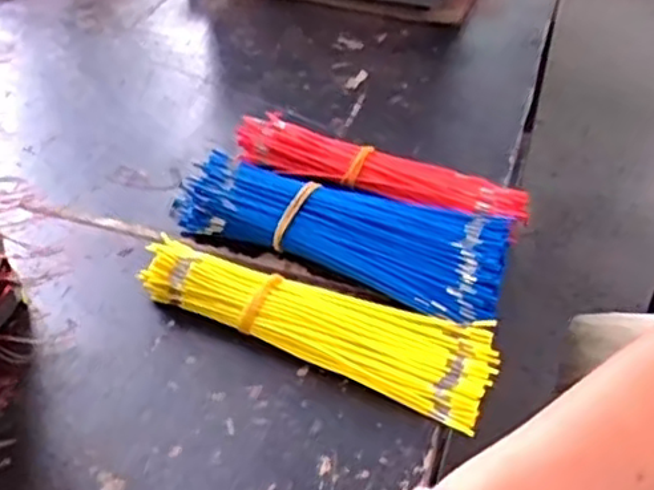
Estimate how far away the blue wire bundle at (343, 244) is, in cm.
60.0
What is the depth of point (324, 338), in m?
0.52
